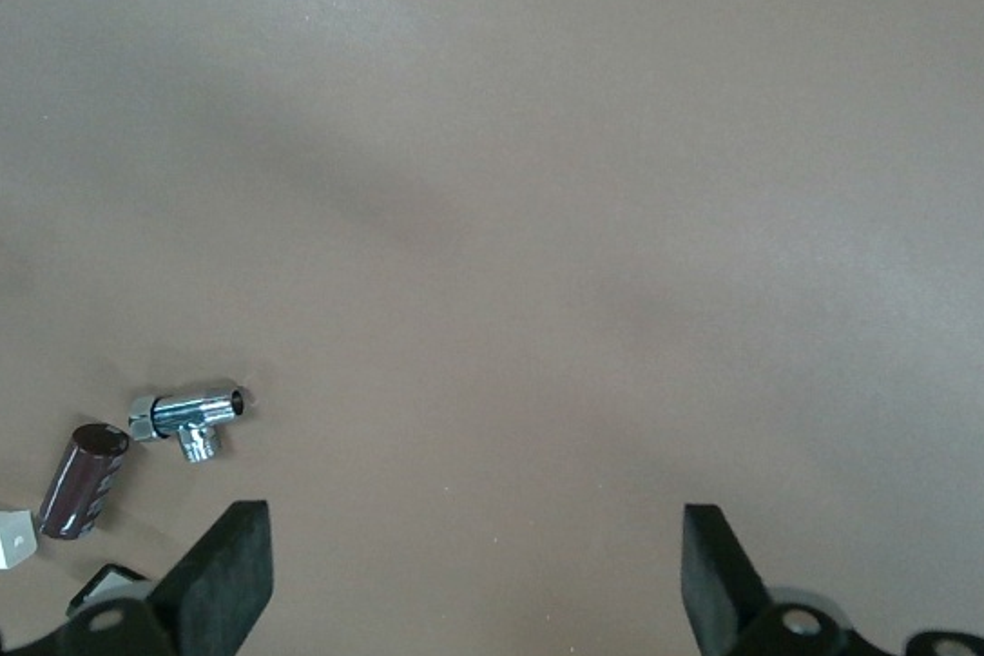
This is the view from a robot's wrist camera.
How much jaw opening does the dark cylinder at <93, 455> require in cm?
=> 2.7 centimeters.
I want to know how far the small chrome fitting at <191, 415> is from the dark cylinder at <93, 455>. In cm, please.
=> 6.0 centimeters.
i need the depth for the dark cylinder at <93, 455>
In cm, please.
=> 38.5 centimeters.
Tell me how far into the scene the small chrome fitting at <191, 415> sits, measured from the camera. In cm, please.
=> 38.3 centimeters.
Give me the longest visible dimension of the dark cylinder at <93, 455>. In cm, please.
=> 6.6 centimeters.
